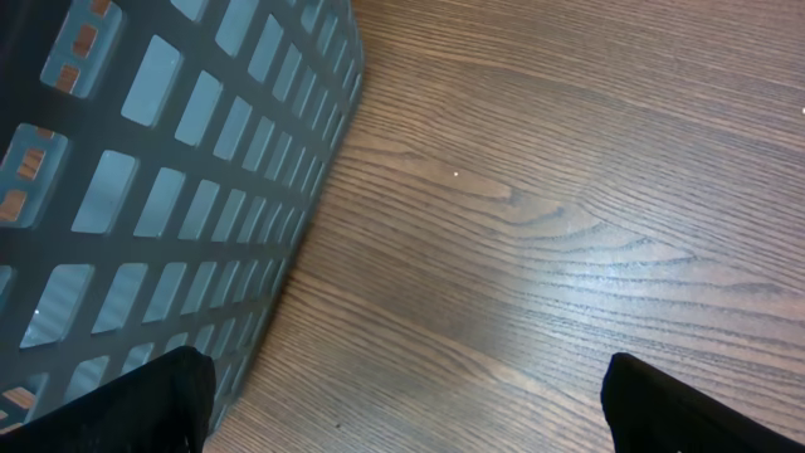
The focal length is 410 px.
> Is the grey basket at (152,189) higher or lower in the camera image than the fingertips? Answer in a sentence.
The grey basket at (152,189) is higher in the camera image.
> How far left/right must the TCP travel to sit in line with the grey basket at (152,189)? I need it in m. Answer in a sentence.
Centering the tool tip on the grey basket at (152,189) calls for a sideways translation of 0.087 metres to the left.
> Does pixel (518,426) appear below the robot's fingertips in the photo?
Yes.
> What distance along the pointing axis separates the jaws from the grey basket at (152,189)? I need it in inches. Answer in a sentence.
The grey basket at (152,189) lies ahead of the gripper tips, along the gripper axis, by 2.4 inches.
